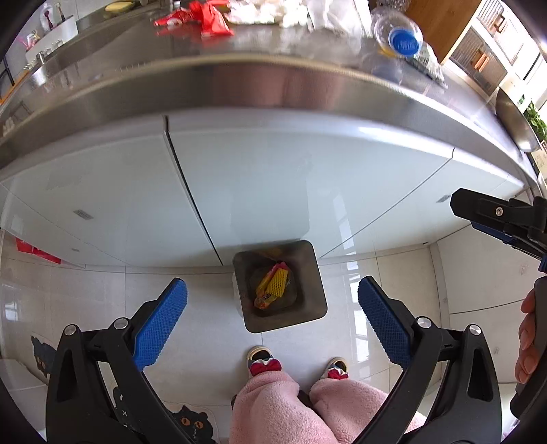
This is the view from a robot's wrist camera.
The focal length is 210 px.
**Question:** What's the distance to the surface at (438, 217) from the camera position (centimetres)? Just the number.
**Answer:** 50.5

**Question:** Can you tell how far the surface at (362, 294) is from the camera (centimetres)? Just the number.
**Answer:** 9.8

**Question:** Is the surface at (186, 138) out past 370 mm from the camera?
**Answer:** no

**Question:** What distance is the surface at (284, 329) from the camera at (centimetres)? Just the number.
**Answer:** 76.1

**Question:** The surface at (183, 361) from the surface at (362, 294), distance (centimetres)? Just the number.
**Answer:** 86.6

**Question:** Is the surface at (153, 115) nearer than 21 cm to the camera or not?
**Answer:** yes

